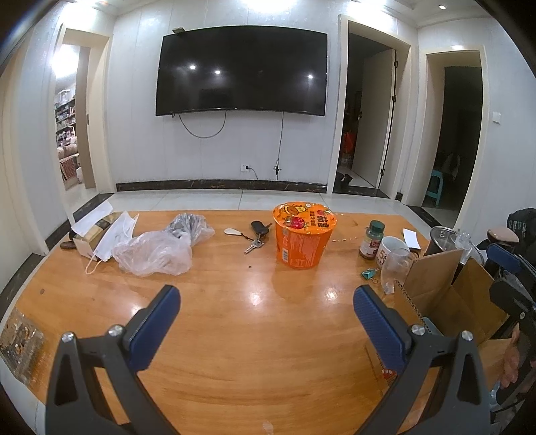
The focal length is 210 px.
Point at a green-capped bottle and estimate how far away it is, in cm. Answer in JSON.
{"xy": [370, 239], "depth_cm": 45.4}
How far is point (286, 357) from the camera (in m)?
0.268
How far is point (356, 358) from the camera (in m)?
0.258
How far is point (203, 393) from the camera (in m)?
0.205
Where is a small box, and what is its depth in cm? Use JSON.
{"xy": [91, 233], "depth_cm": 39.0}
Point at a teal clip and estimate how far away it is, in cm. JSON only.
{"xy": [369, 274], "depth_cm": 42.0}
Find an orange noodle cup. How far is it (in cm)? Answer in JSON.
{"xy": [304, 239], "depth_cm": 39.6}
